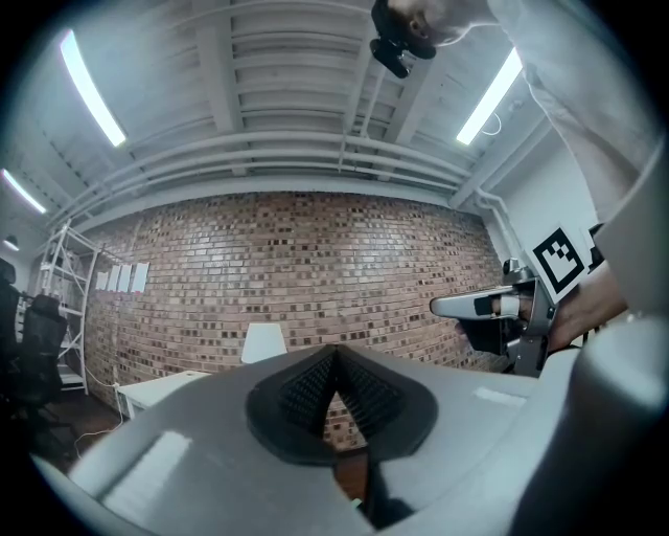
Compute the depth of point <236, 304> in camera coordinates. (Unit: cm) Somewhere near 105.1 centimetres.
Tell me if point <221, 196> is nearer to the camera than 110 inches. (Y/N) Y.
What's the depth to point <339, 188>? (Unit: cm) About 163.1 centimetres.
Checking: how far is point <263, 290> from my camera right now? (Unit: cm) Its depth is about 112.2 centimetres.
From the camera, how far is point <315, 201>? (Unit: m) The depth is 1.506 metres.
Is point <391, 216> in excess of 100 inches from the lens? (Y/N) N.
